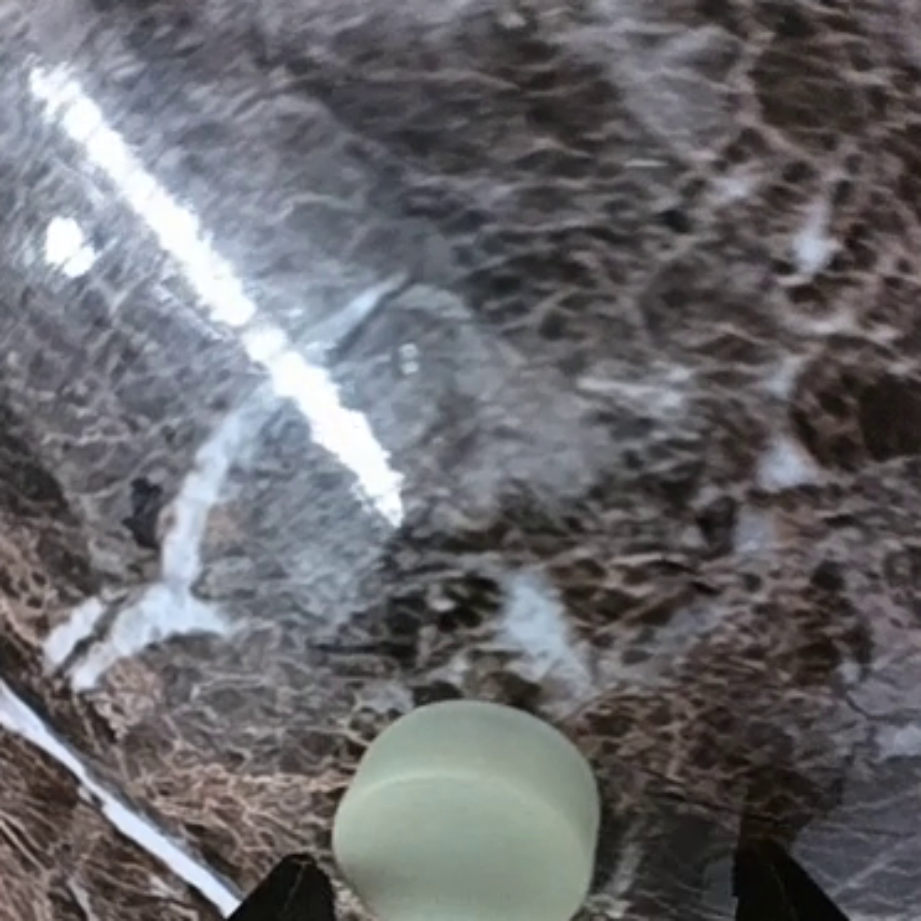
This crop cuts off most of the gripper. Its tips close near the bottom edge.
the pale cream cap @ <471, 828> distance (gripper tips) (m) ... 0.02
